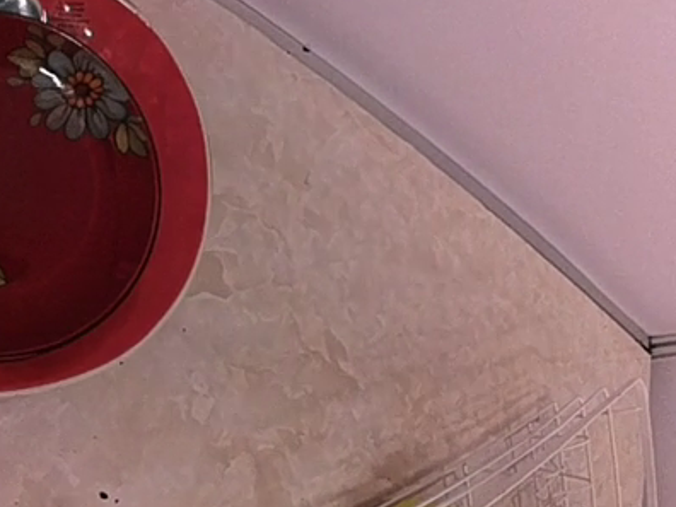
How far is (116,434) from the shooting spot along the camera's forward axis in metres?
0.297

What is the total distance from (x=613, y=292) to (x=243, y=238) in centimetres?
62.6

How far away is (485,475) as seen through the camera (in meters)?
0.508

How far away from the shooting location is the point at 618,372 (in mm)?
761

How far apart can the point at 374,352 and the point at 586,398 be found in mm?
377

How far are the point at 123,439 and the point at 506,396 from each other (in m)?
0.376

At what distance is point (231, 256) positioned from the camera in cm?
37.2

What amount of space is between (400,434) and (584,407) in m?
0.335

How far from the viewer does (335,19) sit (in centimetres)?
45.4

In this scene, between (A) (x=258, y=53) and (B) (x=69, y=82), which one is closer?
(B) (x=69, y=82)

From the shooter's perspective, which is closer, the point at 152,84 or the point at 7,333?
the point at 7,333

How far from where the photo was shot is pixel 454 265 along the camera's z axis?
1.746 ft

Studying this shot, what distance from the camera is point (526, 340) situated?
1.956 ft

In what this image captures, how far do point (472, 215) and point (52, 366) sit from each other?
426mm

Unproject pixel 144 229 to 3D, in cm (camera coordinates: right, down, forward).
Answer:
(-9.1, -1.1, 27.3)

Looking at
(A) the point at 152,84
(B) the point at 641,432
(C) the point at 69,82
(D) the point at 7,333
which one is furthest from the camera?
(B) the point at 641,432

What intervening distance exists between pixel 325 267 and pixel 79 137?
205 millimetres

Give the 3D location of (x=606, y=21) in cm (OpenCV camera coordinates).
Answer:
(19.9, -17.1, 39.4)

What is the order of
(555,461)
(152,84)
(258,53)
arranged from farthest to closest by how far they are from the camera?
1. (555,461)
2. (258,53)
3. (152,84)

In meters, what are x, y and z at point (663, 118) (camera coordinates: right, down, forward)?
(0.287, -0.119, 0.471)

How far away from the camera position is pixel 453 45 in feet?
1.495

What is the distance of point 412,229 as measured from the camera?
501 millimetres

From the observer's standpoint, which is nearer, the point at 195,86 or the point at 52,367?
the point at 52,367
